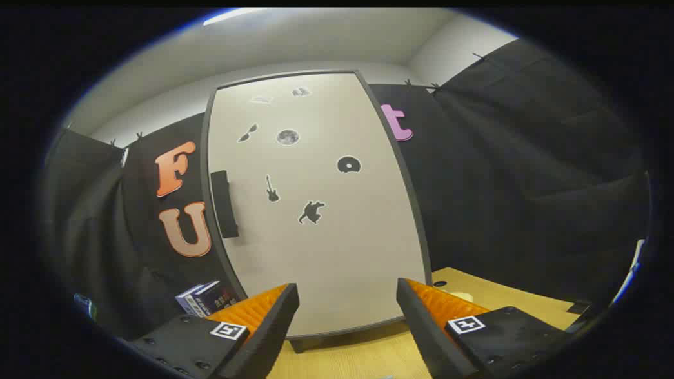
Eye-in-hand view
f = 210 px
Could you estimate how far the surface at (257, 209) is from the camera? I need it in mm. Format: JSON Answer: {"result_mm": 349}
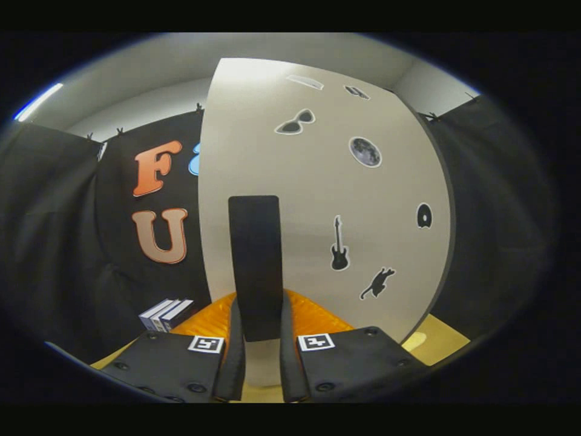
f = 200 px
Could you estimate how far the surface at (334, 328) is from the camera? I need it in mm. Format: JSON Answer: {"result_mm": 88}
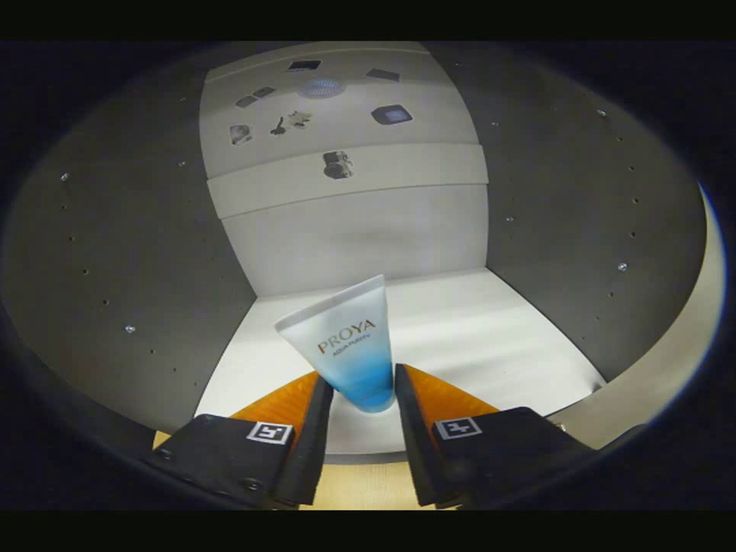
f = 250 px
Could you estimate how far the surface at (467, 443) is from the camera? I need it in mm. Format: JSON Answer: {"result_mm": 56}
